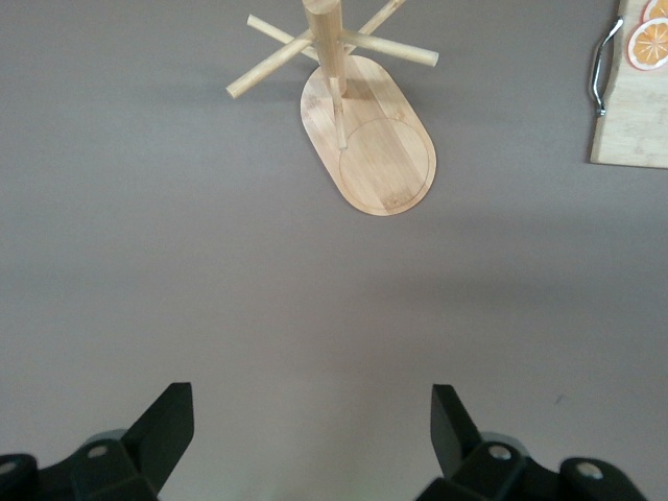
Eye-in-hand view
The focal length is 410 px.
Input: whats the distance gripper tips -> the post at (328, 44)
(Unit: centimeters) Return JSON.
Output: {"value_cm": 27.0}
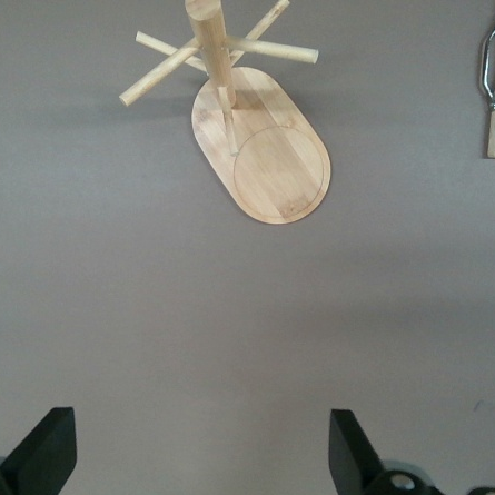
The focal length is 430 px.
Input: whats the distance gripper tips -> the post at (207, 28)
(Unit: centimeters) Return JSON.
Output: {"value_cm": 27.4}
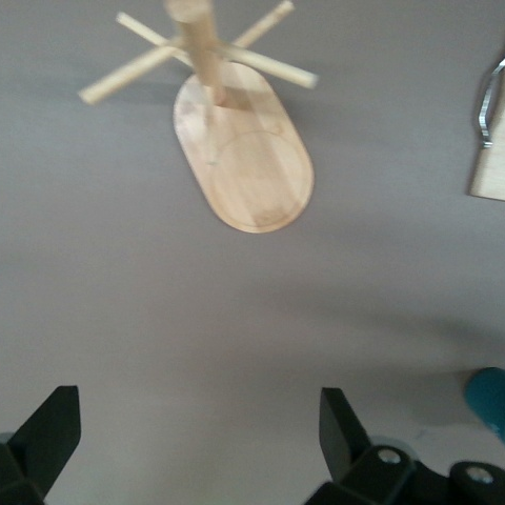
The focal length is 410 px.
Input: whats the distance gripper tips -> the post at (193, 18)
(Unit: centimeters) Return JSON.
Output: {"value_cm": 20.8}
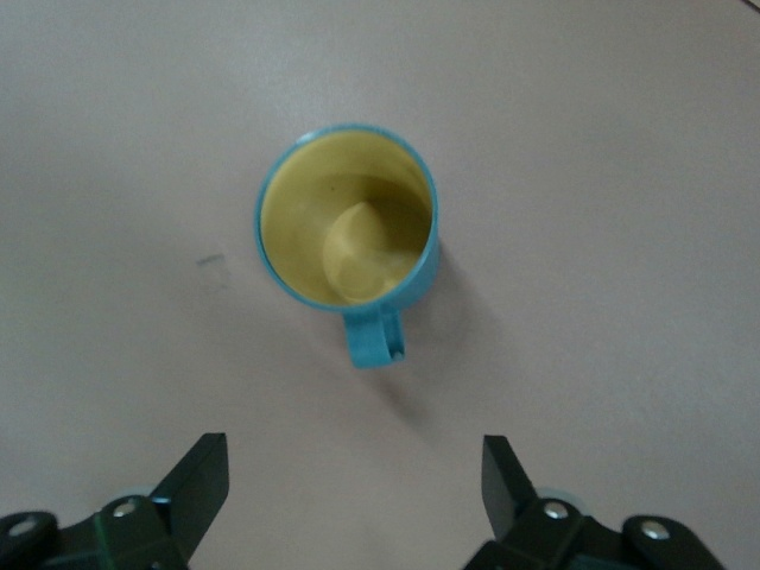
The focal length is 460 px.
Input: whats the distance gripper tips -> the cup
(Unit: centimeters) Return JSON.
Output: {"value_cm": 17.0}
